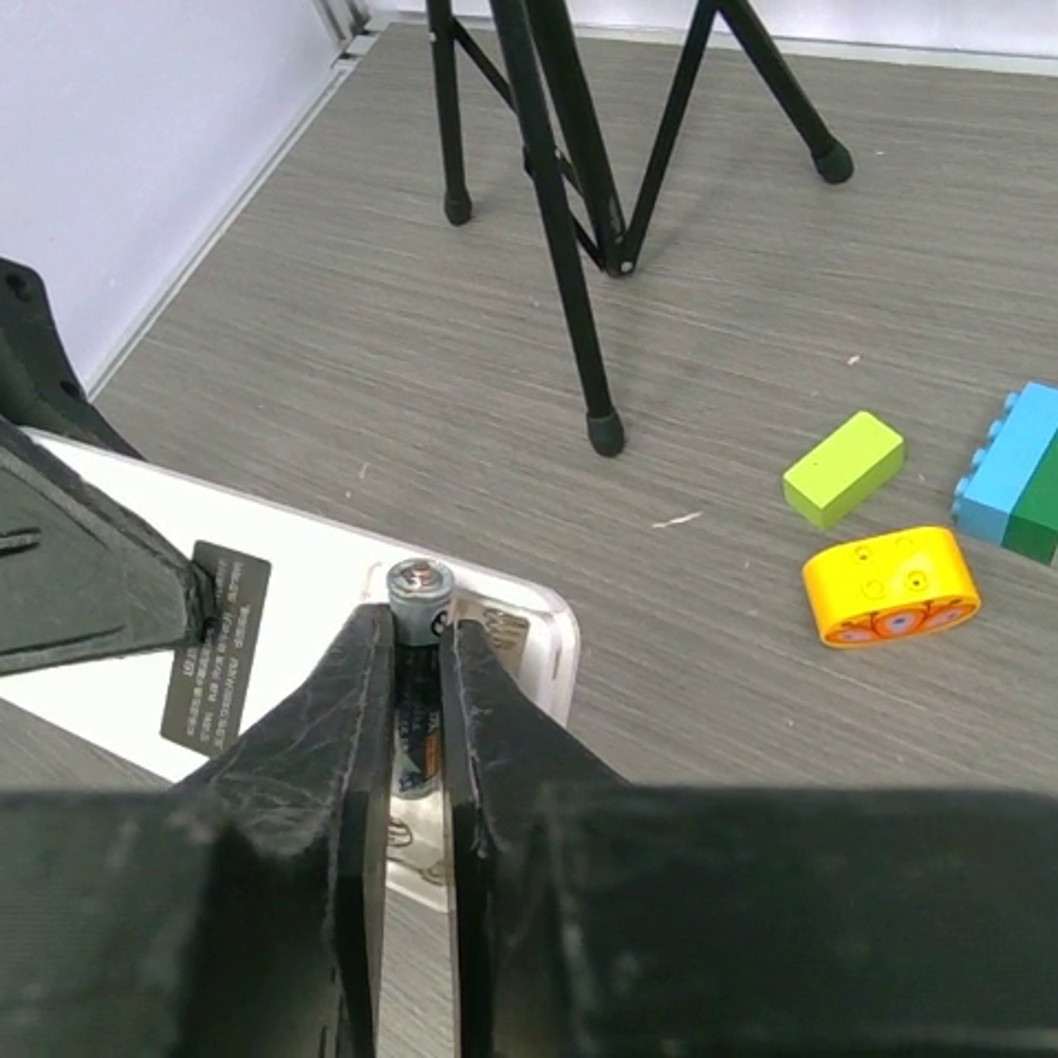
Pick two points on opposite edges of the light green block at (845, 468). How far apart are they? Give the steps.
Physical span ≈ 5.6 cm
Opposite edges: (797, 509), (892, 430)
Span in the image = √((892 - 797)² + (509 - 430)²) = 124 px
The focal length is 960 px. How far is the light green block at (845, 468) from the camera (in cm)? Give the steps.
Depth = focal length · physical span / span in the image = 960 · 5.6 / 124 = 43.4 cm
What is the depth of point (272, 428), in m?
0.606
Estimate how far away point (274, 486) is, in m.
0.583
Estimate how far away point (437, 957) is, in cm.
41.7
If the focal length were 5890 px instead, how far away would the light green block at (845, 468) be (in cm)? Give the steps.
Depth = focal length · physical span / span in the image = 5890 · 5.6 / 124 = 266.0 cm
